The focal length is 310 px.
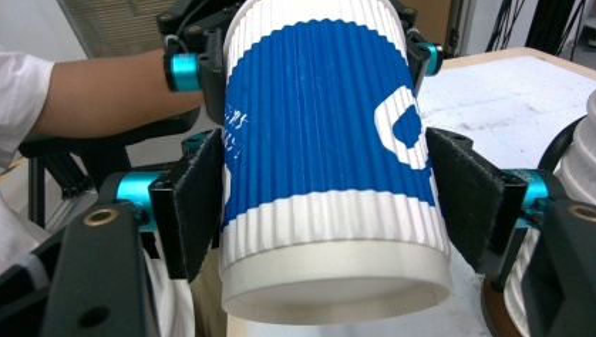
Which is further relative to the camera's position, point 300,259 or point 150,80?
point 150,80

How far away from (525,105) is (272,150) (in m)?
0.468

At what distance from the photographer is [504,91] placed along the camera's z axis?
45.4 cm

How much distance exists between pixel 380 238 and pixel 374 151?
2.1cm

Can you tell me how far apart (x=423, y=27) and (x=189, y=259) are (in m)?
2.173

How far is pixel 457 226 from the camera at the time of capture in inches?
3.43

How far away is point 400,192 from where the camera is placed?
0.072 meters

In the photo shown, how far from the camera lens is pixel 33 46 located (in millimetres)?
1858

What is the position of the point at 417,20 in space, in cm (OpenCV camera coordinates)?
(72.1, -89.3, 184.9)

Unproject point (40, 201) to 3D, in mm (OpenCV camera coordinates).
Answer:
(-945, 120, 1129)

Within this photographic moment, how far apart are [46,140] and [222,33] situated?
0.376m

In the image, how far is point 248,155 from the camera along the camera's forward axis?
0.080m

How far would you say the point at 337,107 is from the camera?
7.8cm

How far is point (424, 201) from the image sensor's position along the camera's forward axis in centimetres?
7.5

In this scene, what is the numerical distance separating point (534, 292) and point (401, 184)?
0.125 feet

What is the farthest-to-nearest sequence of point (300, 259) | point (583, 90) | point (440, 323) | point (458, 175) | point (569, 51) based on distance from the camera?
point (569, 51) > point (583, 90) > point (440, 323) > point (458, 175) > point (300, 259)

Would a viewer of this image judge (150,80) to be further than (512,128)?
No

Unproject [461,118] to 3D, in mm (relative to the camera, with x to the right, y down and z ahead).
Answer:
(217, -66, 408)

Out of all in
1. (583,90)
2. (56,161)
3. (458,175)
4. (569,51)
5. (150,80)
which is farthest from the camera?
(569,51)

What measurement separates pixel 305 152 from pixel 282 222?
0.057ft

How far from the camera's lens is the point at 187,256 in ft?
0.255

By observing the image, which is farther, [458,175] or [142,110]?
[142,110]

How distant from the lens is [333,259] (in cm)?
6.4
